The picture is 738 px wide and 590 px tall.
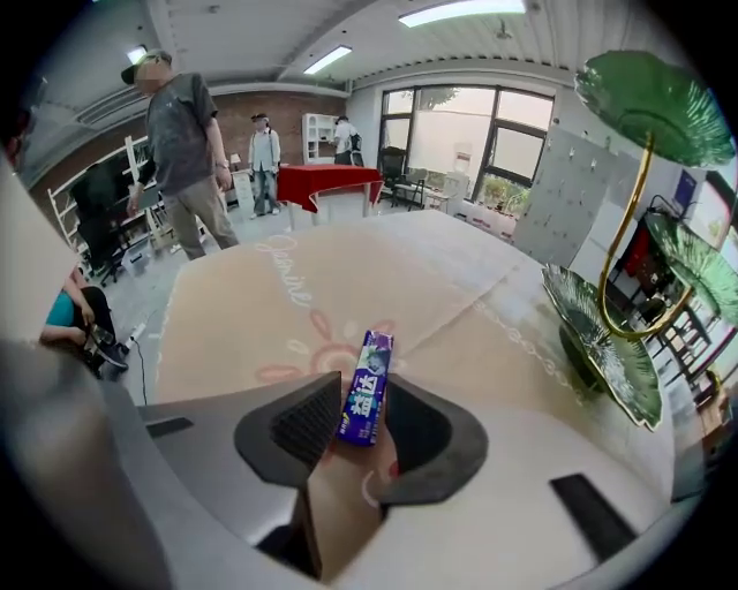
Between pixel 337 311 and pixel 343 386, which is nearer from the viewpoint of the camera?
pixel 343 386

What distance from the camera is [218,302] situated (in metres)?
0.152

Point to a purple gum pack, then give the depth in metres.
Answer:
(366,388), 0.112 metres

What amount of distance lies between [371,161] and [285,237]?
485.8cm

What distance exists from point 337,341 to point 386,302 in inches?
2.48

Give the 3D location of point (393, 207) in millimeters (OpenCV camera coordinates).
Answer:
(539, -1611, 3158)

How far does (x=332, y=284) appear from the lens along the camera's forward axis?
18.5cm

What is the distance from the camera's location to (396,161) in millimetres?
3145

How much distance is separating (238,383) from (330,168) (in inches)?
54.05

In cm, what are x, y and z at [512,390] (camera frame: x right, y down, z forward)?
(11.6, 7.9, 10.3)

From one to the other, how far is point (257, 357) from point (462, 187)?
3261 millimetres

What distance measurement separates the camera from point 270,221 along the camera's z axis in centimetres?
234.2

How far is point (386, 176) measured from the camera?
3.332 m

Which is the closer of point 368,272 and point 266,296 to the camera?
point 266,296

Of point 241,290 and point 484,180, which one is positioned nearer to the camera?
point 241,290

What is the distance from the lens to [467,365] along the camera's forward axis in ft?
0.397

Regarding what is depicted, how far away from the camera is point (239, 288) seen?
0.170 metres

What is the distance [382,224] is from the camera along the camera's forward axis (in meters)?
0.331
